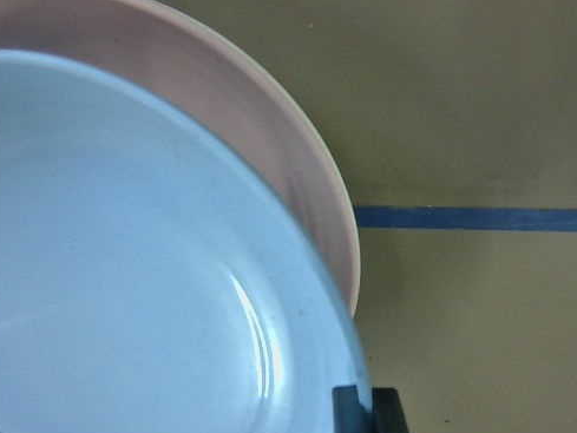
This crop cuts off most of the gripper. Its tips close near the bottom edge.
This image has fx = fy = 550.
### Is the target, the blue plate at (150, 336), left or right of where the fingers are?
1: left 2: right
1

### How far should the fingers shift up or down, in the wrist frame, to be in line with the blue plate?
1.4 cm up

